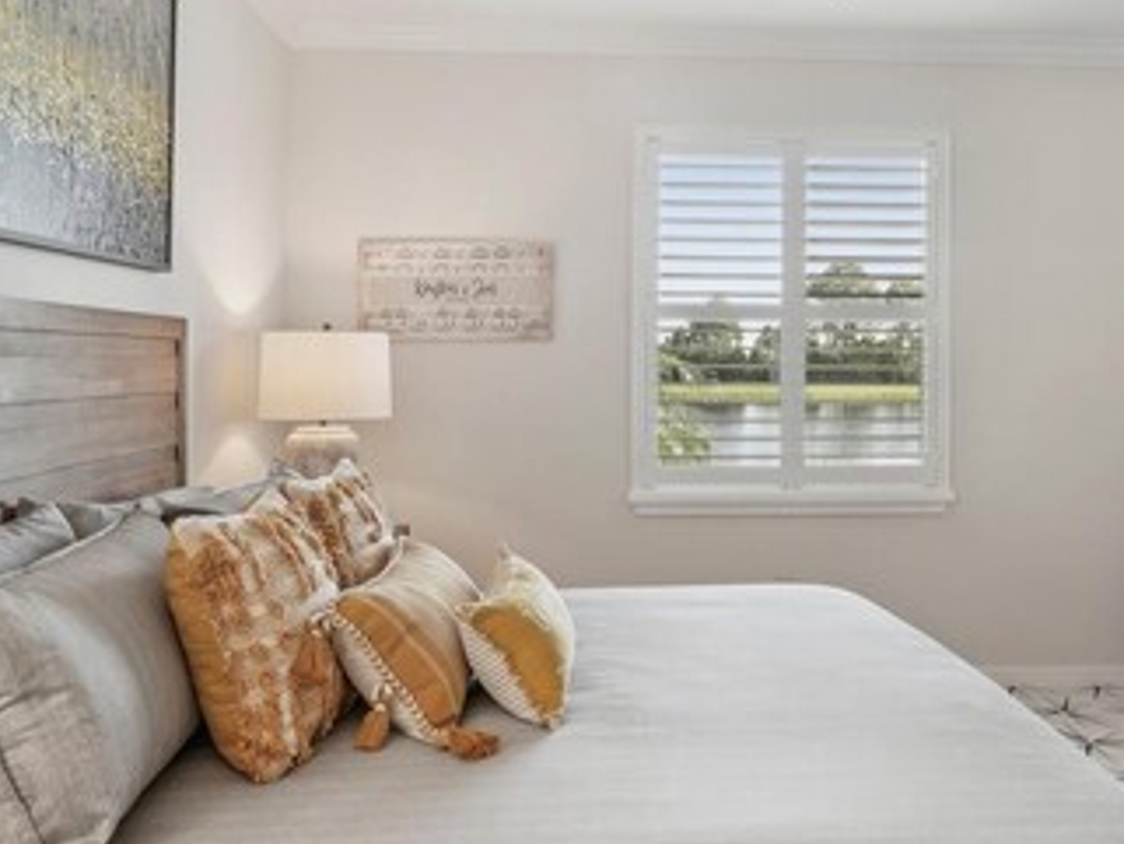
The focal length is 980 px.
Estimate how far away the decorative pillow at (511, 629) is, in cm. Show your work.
Edges: (519, 555), (519, 720)
Real size ≈ 30.0 cm
Apparent size = 720 - 555 = 165 px
Distance from the camera = focal length · real size / apparent size = 980 · 30.0 / 165 = 178.2 cm
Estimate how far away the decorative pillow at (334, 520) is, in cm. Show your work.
Edges: (296, 474), (365, 582)
Real size ≈ 27.6 cm
Apparent size = √((365 - 296)² + (582 - 474)²) = 128 px
Distance from the camera = focal length · real size / apparent size = 980 · 27.6 / 128 = 211.3 cm
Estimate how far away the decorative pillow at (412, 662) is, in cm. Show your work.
Edges: (412, 538), (413, 740)
Real size ≈ 34.6 cm
Apparent size = √((413 - 412)² + (740 - 538)²) = 202 px
Distance from the camera = focal length · real size / apparent size = 980 · 34.6 / 202 = 167.9 cm
